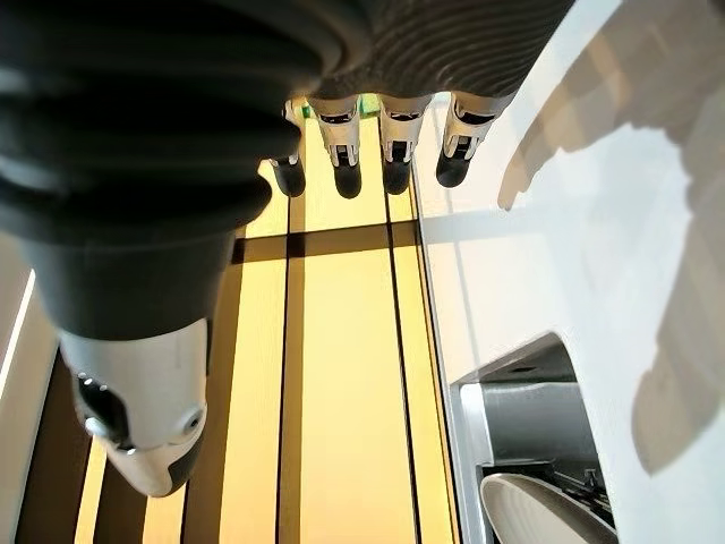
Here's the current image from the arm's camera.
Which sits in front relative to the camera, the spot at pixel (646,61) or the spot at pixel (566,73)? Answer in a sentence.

Looking at the spot at pixel (646,61) and the spot at pixel (566,73), what sits nearer the lens is the spot at pixel (646,61).

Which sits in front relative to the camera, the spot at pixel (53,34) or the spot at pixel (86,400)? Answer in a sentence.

Looking at the spot at pixel (53,34) and the spot at pixel (86,400), what sits nearer the lens is the spot at pixel (53,34).

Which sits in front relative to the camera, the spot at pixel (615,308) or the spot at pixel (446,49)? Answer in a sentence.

Looking at the spot at pixel (615,308) and the spot at pixel (446,49), what sits nearer the lens is the spot at pixel (446,49).

